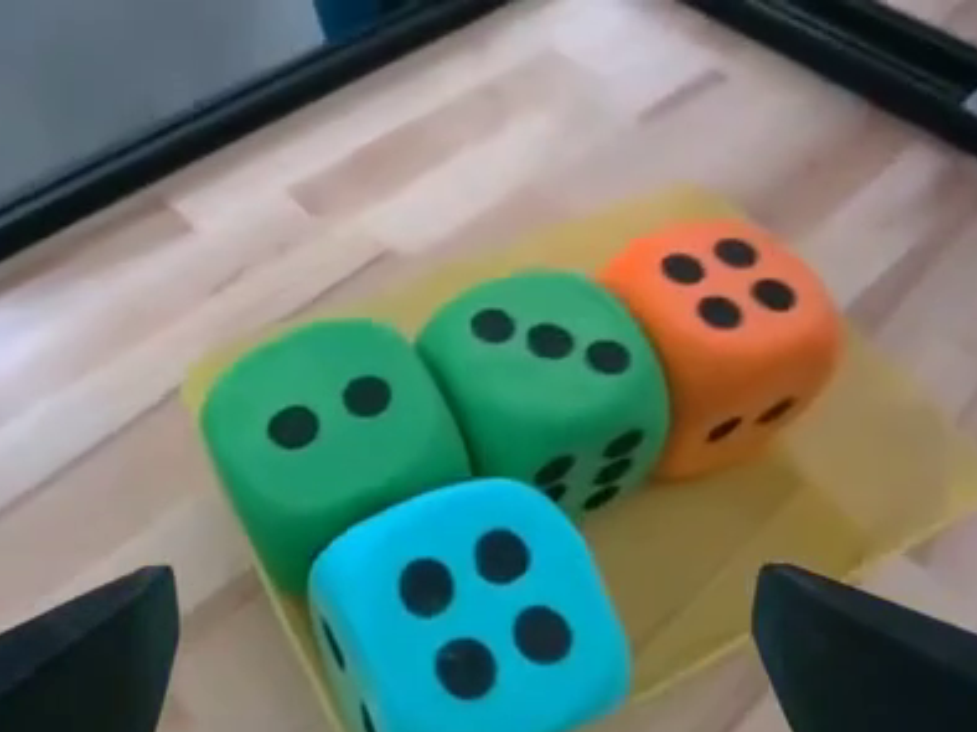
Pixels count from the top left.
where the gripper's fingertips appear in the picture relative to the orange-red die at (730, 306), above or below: below
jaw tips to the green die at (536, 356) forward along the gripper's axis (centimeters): 18.7
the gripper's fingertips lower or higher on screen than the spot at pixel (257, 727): higher
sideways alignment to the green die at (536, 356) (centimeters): right by 3.9
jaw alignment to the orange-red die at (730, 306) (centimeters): right by 11.5, then up by 0.4
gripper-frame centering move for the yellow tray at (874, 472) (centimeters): right by 20.5, then down by 7.7
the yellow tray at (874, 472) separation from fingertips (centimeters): 32.6
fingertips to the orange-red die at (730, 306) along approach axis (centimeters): 20.8
